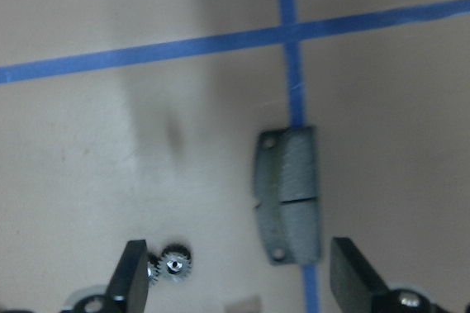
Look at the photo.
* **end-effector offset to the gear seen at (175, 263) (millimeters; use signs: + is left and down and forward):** (+35, +51, +89)
